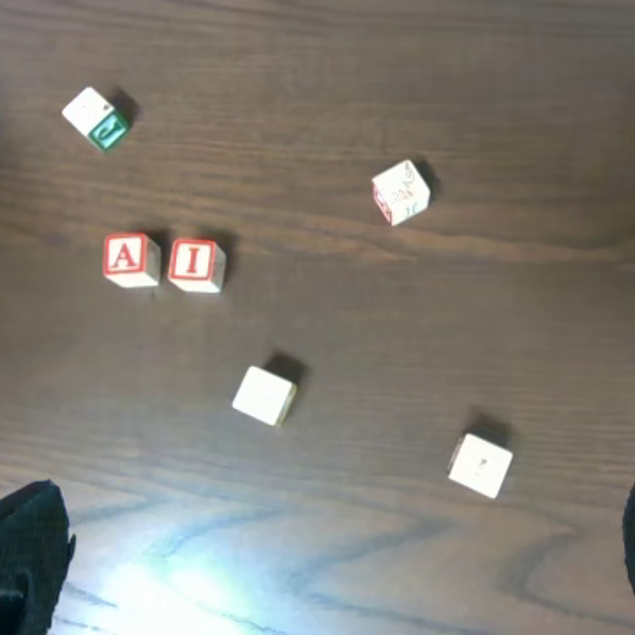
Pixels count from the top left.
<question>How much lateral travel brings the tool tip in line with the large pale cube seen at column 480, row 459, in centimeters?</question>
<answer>Right: 8.8 centimeters</answer>
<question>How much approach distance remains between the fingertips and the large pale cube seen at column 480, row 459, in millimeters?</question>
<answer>216 millimeters</answer>
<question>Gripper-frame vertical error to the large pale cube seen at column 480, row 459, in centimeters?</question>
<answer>Down: 15.9 centimeters</answer>
